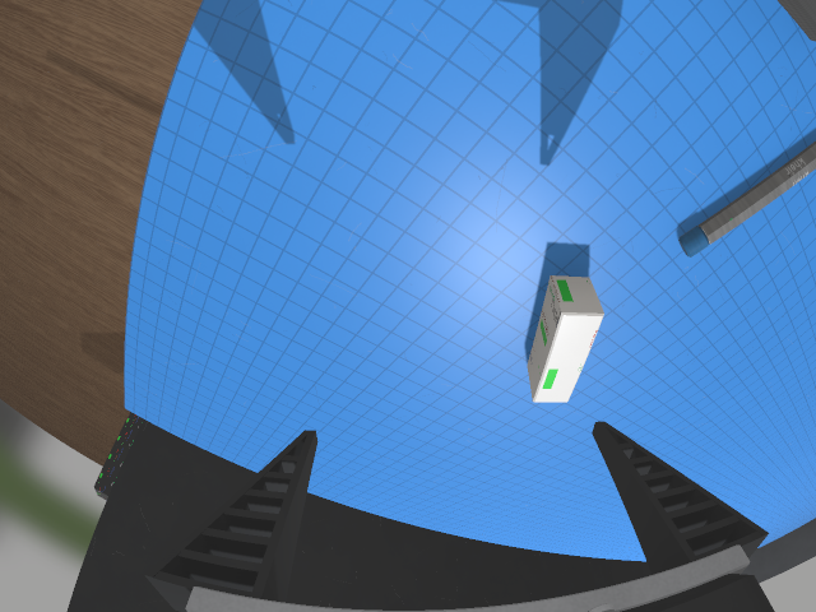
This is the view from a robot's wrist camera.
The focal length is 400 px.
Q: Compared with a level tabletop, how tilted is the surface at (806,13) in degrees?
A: 90°
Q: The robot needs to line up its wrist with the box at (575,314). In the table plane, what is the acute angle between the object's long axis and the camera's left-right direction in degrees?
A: 88°
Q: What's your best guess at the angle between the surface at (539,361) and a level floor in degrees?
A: 89°
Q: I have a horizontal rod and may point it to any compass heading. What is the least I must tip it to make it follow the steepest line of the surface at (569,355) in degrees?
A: 0°
